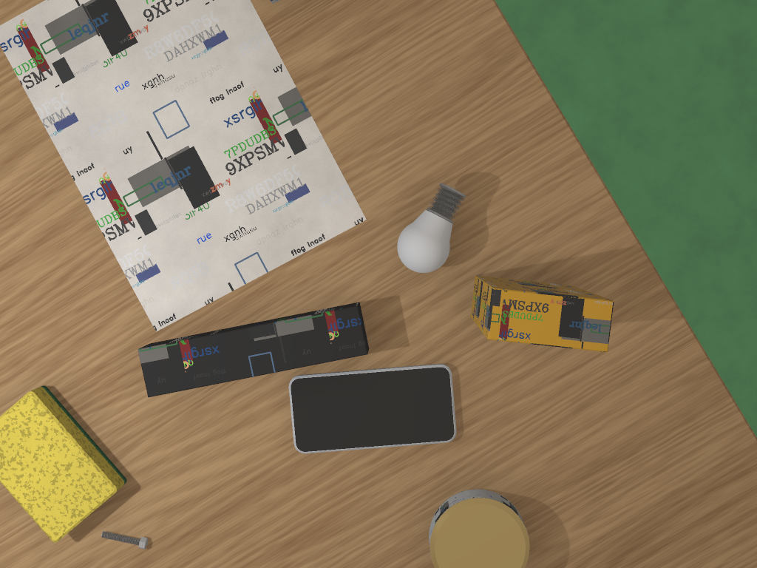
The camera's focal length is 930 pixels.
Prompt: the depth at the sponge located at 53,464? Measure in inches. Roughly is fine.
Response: 31

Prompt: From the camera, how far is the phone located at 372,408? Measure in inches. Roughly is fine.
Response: 32

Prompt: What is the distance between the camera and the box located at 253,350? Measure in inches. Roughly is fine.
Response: 31

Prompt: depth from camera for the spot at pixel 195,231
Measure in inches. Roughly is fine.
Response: 32

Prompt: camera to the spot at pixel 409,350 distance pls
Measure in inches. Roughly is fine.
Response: 32

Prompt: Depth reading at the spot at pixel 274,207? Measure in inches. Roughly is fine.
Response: 32

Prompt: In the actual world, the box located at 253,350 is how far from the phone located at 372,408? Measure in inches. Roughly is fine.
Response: 5

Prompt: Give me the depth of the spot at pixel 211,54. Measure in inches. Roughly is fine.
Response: 32

